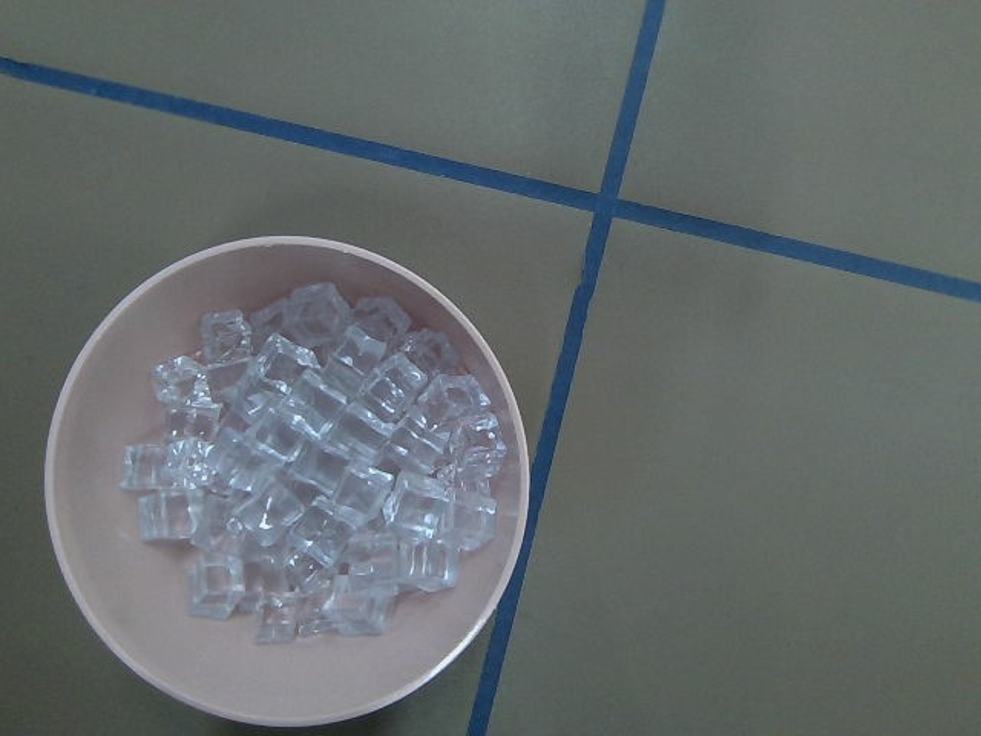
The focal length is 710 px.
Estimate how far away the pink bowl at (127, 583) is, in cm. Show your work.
Physical span ~ 20.1 cm
Edge pixels: (46, 480), (528, 480)
Span in the image = 528 - 46 = 482 px
Distance from the camera = focal length * physical span / span in the image = 710 * 20.1 / 482 = 29.6 cm
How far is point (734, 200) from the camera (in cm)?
38.2
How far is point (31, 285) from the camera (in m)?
0.393
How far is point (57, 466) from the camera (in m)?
0.297
